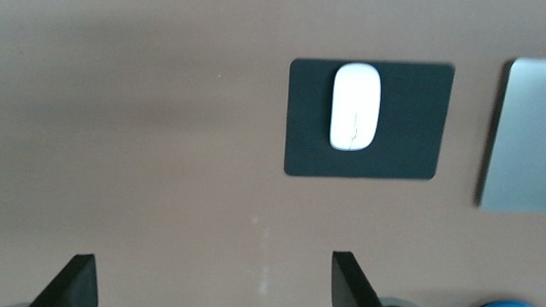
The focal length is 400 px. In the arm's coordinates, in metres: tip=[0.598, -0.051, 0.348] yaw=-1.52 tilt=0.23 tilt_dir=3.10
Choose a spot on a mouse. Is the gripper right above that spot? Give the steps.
Mouse: pixel (357, 84)
Where the gripper would land: (238, 69)
Offset right in the picture ≈ 0.151 m
Offset up in the picture ≈ -0.020 m
Picture right, in the arm's axes = (cos(yaw), sin(yaw)) = (cos(-1.52), sin(-1.52)) = (0.051, -0.999)
Picture up, in the arm's axes = (-sin(yaw), cos(yaw)) = (0.999, 0.051)
Move = offset right · picture right + offset up · picture up = 0.151 · (0.051, -0.999) + (-0.020) · (0.999, 0.051) = (-0.012, -0.152) m
New position = tip + move = (0.598, -0.051) + (-0.012, -0.152) = (0.586, -0.203) m
Distance to move = √((-0.012)² + (-0.152)²) = 0.152 m
Lined up (within 0.02 m)? 0.152 ≥ 0.02, so no
